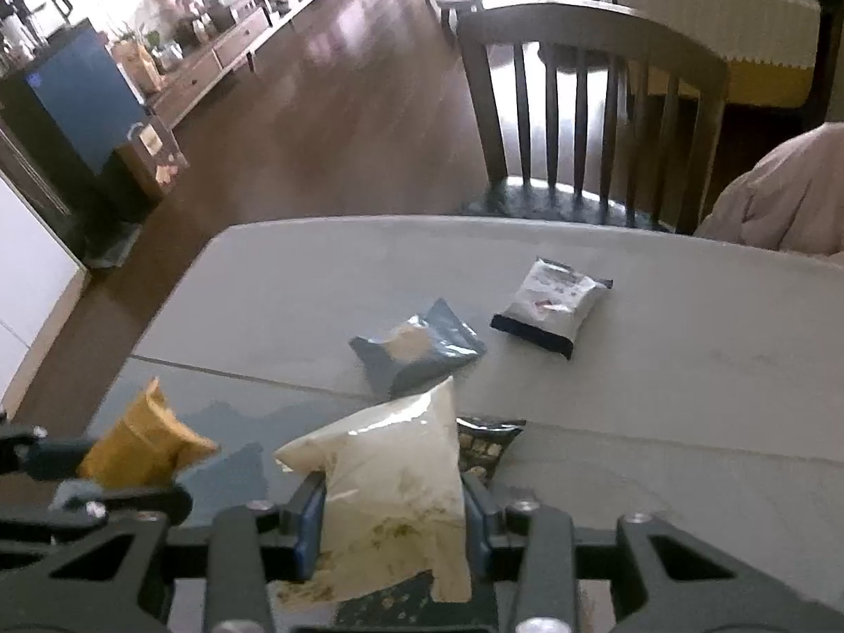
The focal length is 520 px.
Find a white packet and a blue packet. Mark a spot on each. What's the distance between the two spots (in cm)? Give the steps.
White packet: at (551, 304), depth ≈ 36.3 cm
Blue packet: at (419, 346), depth ≈ 37.8 cm
Difference across the image ≈ 10.0 cm
Depth difference = 37.8 − 36.3 = 1.5 cm
Total distance = √(difference across the image² + depth difference²) = √(10.0² + 1.5²) = 10.1 cm
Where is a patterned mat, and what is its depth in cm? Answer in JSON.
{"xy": [753, 517], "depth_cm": 26.1}
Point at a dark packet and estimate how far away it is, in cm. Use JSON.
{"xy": [485, 443], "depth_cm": 31.4}
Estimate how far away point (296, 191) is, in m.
1.830
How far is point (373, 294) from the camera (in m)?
0.435
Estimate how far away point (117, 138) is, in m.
1.831
